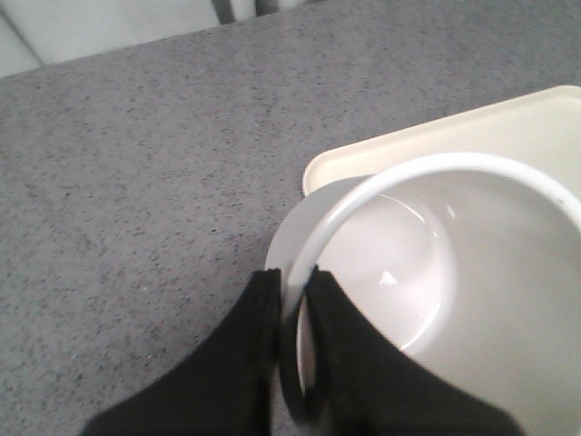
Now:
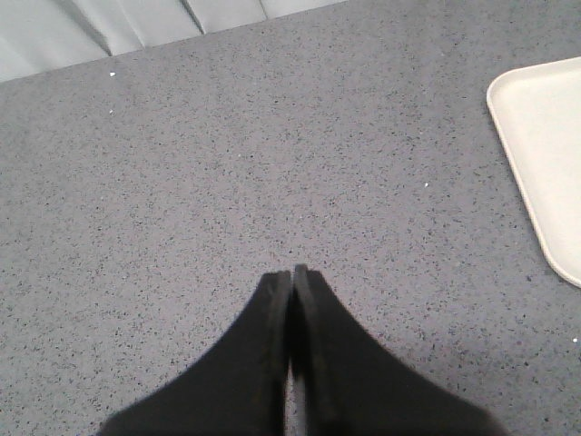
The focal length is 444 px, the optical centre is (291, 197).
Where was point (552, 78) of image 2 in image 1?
[361, 155]
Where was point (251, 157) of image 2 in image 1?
[45, 279]
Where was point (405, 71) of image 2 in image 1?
[219, 146]
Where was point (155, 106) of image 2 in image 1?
out of view
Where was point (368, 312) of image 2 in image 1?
out of view
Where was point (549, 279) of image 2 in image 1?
hidden
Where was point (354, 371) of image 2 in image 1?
on the gripper
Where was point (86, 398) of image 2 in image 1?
out of view
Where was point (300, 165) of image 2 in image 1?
[111, 284]
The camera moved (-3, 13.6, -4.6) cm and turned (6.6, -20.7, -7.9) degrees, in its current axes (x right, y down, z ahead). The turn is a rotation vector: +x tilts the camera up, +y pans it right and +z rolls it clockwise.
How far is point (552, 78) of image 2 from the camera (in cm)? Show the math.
Match in image 1: (361, 155)
Lens distortion: small
Corrected for the turn = (361, 155) rotated by (-6.6, 20.7, 7.9) degrees = (545, 228)
Shift in y = 228 − 78 = 150 px
Pixels from centre = 228 − 197 = 31 px
Depth = (focal length × move down − pixels from centre × move ahead) / shift = (444 × 13.6 − 31 × (-4.6)) / 150 = (6038.4 − (-142.6)) / 150 = 6181 / 150 = 41.2 cm
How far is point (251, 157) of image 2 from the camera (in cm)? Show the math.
Match in image 1: (45, 279)
Lens distortion: small
Corrected for the turn = (45, 279) rotated by (-6.6, 20.7, 7.9) degrees = (212, 299)
Shift in y = 299 − 157 = 142 px
Pixels from centre = 299 − 197 = 102 px
Depth = (focal length × move down − pixels from centre × move ahead) / shift = (444 × 13.6 − 102 × (-4.6)) / 142 = (6038.4 − (-469.2)) / 142 = 6507.6 / 142 = 45.8 cm
